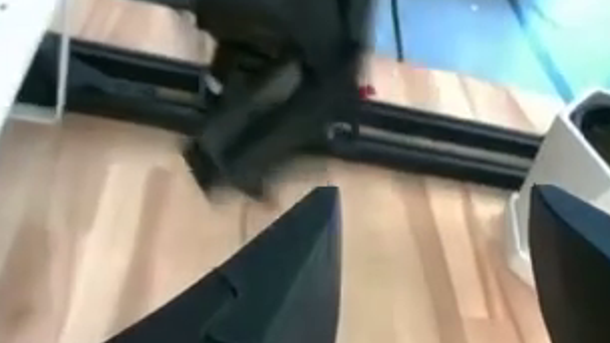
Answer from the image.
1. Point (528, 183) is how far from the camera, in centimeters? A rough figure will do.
Looks like 52 centimeters.
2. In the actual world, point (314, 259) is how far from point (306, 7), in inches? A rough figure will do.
Straight line: 5 inches.
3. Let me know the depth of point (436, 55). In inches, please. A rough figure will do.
Point (436, 55) sits about 100 inches away.
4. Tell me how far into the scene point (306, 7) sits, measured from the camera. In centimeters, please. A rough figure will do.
About 19 centimeters from the camera.
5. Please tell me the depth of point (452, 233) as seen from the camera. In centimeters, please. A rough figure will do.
Maybe 55 centimeters.
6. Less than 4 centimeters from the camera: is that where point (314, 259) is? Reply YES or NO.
NO
